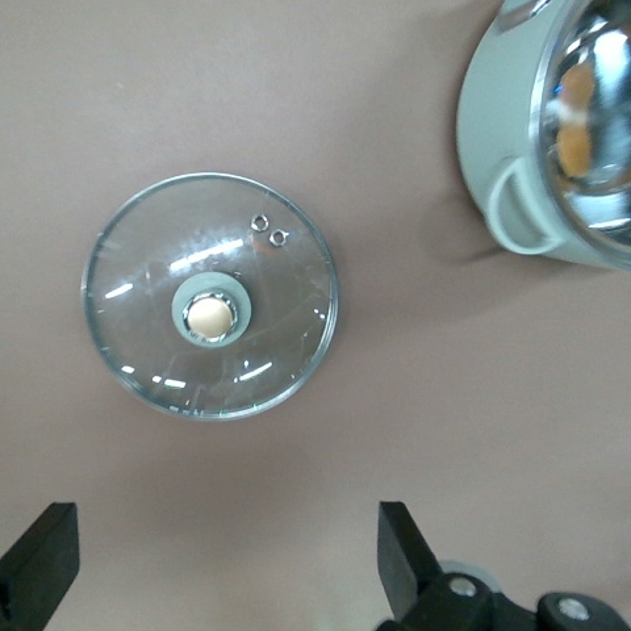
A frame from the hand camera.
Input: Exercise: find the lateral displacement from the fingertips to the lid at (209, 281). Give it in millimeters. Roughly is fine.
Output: 37 mm left.
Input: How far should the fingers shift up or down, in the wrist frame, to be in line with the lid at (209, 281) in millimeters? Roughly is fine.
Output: 71 mm up.
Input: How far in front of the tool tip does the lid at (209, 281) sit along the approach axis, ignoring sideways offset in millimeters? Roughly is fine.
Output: 298 mm.
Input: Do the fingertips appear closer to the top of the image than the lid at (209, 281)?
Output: No.
